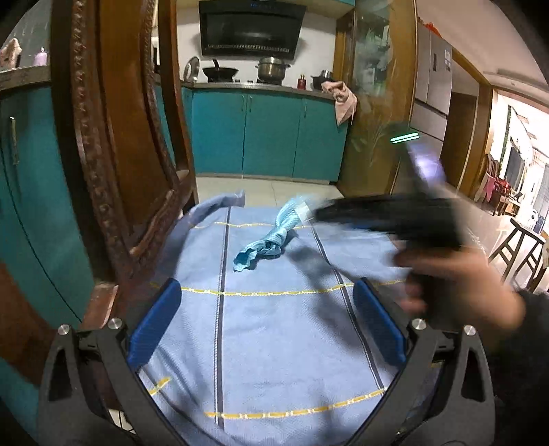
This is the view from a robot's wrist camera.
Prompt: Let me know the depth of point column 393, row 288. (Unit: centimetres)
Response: 27.0 cm

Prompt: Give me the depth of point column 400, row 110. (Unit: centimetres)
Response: 89.8 cm

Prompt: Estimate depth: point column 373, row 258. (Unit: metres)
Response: 0.332 m

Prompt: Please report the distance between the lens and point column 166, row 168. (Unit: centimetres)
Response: 26.6 cm

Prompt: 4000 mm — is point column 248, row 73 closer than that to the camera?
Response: yep

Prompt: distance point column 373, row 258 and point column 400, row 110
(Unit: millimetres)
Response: 1067 mm

